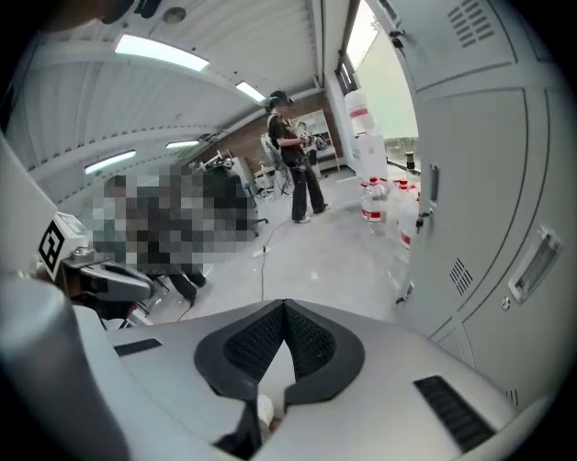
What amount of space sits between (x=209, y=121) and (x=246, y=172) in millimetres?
1789

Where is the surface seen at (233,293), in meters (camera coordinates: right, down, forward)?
(-0.518, 0.594, 1.204)

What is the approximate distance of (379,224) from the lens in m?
1.152

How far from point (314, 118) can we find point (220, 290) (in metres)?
4.207

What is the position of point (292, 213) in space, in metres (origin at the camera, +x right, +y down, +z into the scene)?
(0.055, -0.227, 1.850)

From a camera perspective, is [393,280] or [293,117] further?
[293,117]

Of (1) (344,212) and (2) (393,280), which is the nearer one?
(2) (393,280)

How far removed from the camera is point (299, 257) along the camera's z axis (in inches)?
51.86

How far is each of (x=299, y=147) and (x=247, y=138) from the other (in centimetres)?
300.8

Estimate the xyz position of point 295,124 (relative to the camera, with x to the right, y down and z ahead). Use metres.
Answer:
(0.177, -2.808, 3.185)

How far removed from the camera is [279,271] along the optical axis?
4.116 feet

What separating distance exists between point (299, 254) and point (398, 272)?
2.809 ft

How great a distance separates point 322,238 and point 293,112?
11.680 feet

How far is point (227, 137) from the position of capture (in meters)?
3.549

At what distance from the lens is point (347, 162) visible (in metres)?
3.396

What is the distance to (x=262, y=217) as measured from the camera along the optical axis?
256.0cm

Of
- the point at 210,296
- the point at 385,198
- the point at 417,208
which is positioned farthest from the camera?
the point at 210,296

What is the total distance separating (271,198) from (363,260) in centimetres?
279.4

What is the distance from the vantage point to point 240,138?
11.680 feet

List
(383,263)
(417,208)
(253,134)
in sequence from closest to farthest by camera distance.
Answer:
(417,208), (383,263), (253,134)

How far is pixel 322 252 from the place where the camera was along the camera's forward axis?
1266 mm

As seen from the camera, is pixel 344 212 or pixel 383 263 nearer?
pixel 383 263

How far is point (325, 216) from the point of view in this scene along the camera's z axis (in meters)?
1.791
